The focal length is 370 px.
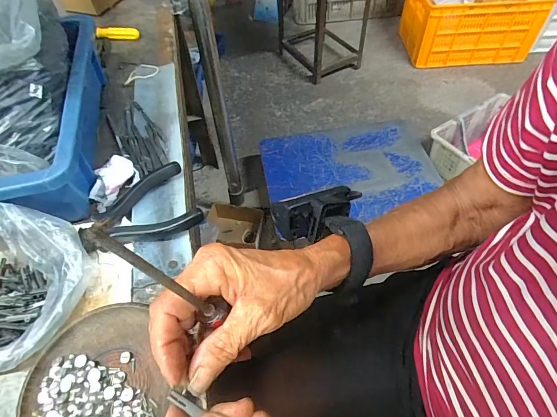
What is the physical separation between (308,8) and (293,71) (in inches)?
15.77

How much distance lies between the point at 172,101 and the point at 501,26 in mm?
1517

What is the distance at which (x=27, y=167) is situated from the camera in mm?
335

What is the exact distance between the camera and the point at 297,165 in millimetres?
1120

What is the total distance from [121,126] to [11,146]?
0.404ft

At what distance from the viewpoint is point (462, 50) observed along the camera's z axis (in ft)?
4.947

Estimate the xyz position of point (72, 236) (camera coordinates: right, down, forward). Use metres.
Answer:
(-0.174, 0.024, 0.309)

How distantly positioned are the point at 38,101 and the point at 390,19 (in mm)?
1915

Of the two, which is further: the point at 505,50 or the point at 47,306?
the point at 505,50

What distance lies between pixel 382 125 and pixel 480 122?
31.0 cm

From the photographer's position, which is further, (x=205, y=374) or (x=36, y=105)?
(x=36, y=105)

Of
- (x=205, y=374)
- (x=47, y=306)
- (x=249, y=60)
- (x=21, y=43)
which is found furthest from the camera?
(x=249, y=60)

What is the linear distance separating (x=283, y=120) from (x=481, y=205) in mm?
1199

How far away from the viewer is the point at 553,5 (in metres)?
1.359

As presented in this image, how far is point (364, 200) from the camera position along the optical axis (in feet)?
3.341

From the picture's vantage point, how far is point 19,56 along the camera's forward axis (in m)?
0.304

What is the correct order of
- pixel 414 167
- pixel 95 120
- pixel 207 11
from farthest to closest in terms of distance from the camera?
pixel 414 167
pixel 207 11
pixel 95 120

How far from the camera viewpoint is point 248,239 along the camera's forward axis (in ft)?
3.587

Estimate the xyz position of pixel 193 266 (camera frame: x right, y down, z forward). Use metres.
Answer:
(-0.050, 0.034, 0.213)

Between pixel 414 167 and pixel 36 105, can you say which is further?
pixel 414 167

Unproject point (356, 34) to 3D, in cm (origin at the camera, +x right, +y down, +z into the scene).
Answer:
(41.1, -91.8, 192.8)

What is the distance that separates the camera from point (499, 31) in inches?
56.94

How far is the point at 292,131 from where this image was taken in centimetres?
141.0
